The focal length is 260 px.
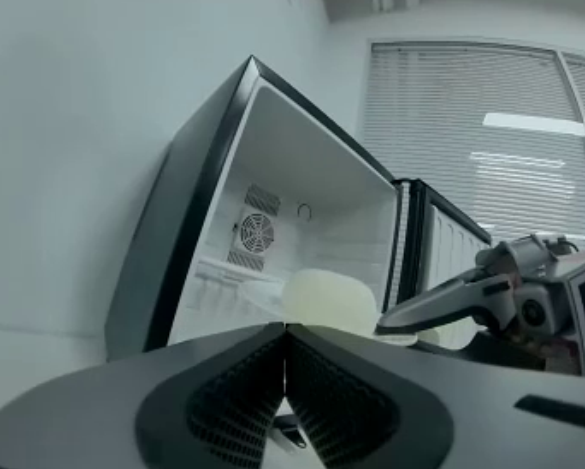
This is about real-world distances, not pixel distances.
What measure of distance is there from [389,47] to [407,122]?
54.6 cm

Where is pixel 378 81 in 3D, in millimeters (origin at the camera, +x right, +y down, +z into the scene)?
(475, -810, 1201)

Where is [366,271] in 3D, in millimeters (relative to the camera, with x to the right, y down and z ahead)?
(151, 77, 520)

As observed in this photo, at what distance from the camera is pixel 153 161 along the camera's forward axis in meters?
0.504

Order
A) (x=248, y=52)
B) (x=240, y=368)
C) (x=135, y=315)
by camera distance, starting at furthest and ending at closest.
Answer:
(x=248, y=52) → (x=135, y=315) → (x=240, y=368)

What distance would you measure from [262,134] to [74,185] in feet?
1.159

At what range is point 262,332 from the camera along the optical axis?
0.104 meters

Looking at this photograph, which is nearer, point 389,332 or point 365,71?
point 389,332

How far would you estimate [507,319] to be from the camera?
16.3 centimetres

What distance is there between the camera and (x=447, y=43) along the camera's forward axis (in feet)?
3.497

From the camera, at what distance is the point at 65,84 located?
0.310 meters

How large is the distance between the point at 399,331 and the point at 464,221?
541 millimetres

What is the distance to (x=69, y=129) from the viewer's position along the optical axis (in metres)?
0.339

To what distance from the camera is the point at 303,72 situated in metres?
1.081

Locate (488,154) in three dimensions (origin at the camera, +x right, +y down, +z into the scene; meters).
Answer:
(0.884, -0.330, 0.968)

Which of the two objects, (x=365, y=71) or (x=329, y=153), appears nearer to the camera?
(x=329, y=153)

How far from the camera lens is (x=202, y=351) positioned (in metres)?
0.085

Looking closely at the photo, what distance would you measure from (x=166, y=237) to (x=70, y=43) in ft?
1.384

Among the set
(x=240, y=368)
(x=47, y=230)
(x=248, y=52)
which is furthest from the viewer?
(x=248, y=52)

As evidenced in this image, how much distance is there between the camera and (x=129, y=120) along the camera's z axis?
43.9cm

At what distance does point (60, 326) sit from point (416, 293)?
2.145ft

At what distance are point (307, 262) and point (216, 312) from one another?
247 millimetres

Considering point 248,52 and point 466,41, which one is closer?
point 248,52
